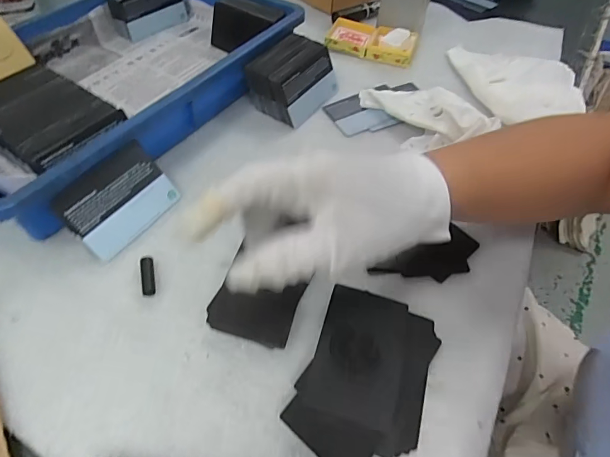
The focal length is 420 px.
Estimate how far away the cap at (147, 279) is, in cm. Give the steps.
Edge pixels: (146, 256), (149, 296)
True size: about 3.1 cm
Apparent size = sqrt((149 - 146)^2 + (296 - 256)^2) = 40 px
Depth = focal length * true size / apparent size = 420 * 3.1 / 40 = 32.5 cm
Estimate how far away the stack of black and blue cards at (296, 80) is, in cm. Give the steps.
Edge pixels: (255, 107), (328, 50)
True size: about 9.9 cm
Apparent size = sqrt((328 - 255)^2 + (107 - 50)^2) = 93 px
Depth = focal length * true size / apparent size = 420 * 9.9 / 93 = 44.7 cm
